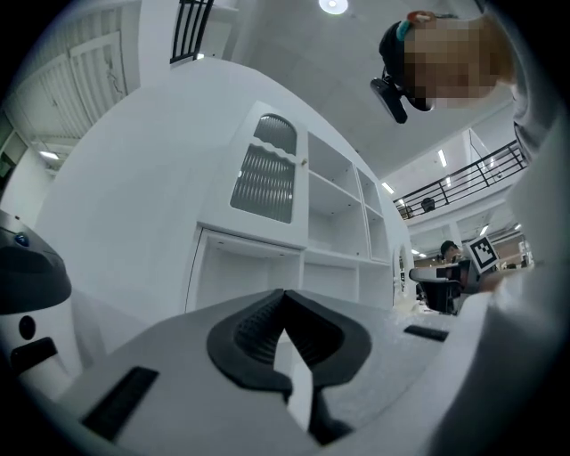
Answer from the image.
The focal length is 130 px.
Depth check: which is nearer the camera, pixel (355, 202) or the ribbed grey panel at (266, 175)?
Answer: The ribbed grey panel at (266, 175) sits closer.
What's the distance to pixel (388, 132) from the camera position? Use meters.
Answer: 3.391 m, roughly.
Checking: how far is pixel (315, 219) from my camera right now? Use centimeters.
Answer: Around 79.6 cm.
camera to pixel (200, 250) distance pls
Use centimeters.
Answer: 26.4 cm, roughly.
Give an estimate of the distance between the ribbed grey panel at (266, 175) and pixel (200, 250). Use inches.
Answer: roughly 11.1 in
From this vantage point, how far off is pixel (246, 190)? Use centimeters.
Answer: Roughly 35.0 cm.
